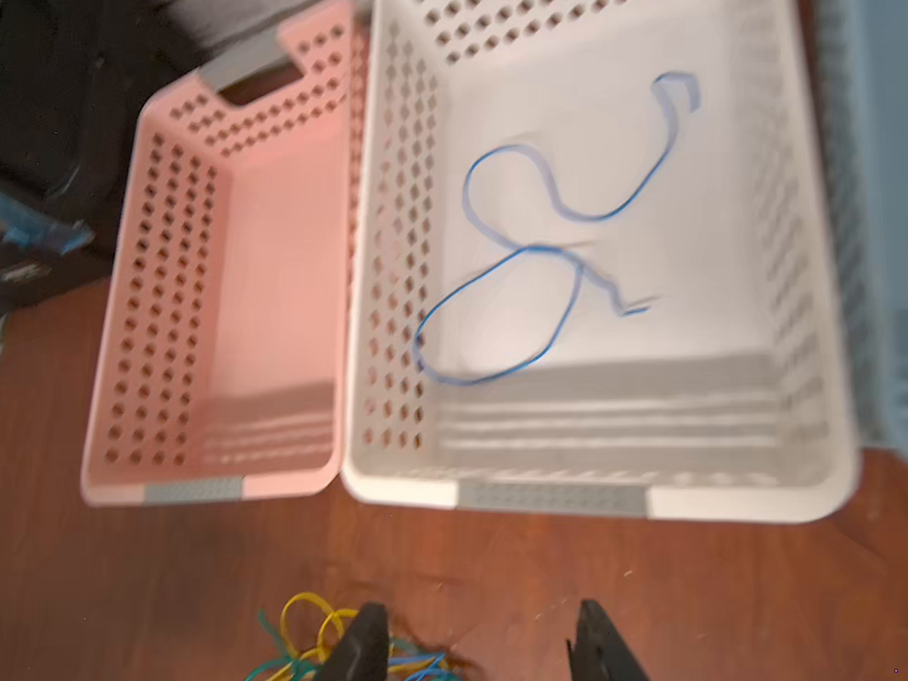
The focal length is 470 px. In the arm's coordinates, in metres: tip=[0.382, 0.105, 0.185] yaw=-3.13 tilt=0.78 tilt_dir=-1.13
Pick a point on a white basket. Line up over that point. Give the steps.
White basket: at (743, 504)
Spot straight below the gripper: (485, 631)
Offset right in the picture ≈ 0.058 m
Offset up in the picture ≈ 0.021 m
Picture right, in the arm's axes = (cos(yaw), sin(yaw)) = (cos(-3.13), sin(-3.13)) = (-1.000, -0.012)
Picture up, in the arm's axes = (-sin(yaw), cos(yaw)) = (0.012, -1.000)
Move = offset right × picture right + offset up × picture up = 0.058 × (-1.000, -0.012) + 0.021 × (0.012, -1.000) = (-0.058, -0.022) m
New position = tip + move = (0.382, 0.105) + (-0.058, -0.022) = (0.324, 0.083) m
Distance to move = √((-0.058)² + (-0.022)²) = 0.062 m
Lined up to begin with (within 0.02 m)? 0.062 ≥ 0.02, so no
